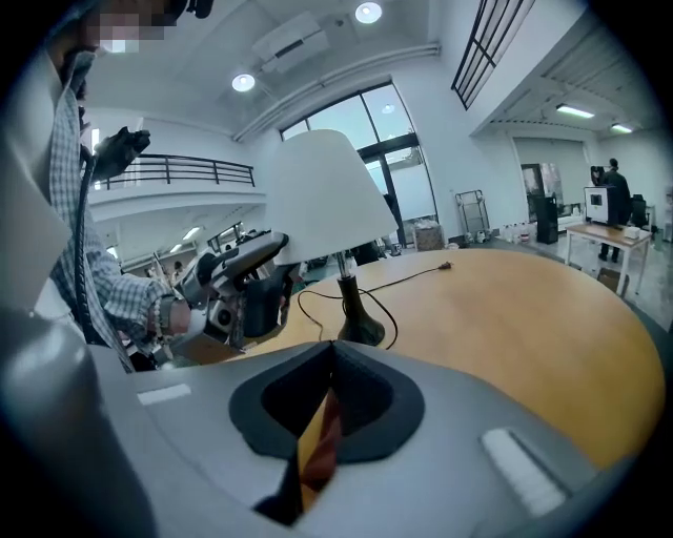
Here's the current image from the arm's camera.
How far does the camera sit from pixel x=204, y=195? Give it in cm. A rough figure will do. Tell me briefly. The photo places pixel x=204, y=195 at a depth of 284 cm.
depth of pixel x=255, y=200
Give it in cm. A rough figure will do. Answer in a sentence. Relative to the camera, pixel x=255, y=200 sits at a depth of 408 cm.
Find the depth of pixel x=228, y=263. Give it in cm. A rough figure will do. Tell me briefly. The camera sees pixel x=228, y=263 at a depth of 16 cm.
What is the Euclidean distance between pixel x=261, y=176 and pixel x=367, y=275? Give it in cm. A rough figure will do. Tell me briefly. The 3D distance between pixel x=261, y=176 and pixel x=367, y=275 comes to 484 cm.
Which sits in front relative to the camera, pixel x=367, y=275 or pixel x=261, y=176? Answer in a sentence. Between pixel x=367, y=275 and pixel x=261, y=176, the lens is nearest to pixel x=367, y=275.
So how far is pixel x=255, y=200 from pixel x=298, y=299? Give it in cm. A rough figure will do. Tell me briefly. Straight-line distance, pixel x=255, y=200 to pixel x=298, y=299: 455 cm.
Tell me the distance from the viewpoint to pixel x=237, y=151. Give it in cm. A rough figure will do. Tell me briefly. The camera is separated from pixel x=237, y=151 by 351 cm.
Find the distance between pixel x=298, y=299 and the camera. Give it in cm. A rough figure will do. Tell me briefly. The scene depth at pixel x=298, y=299 is 56 cm.
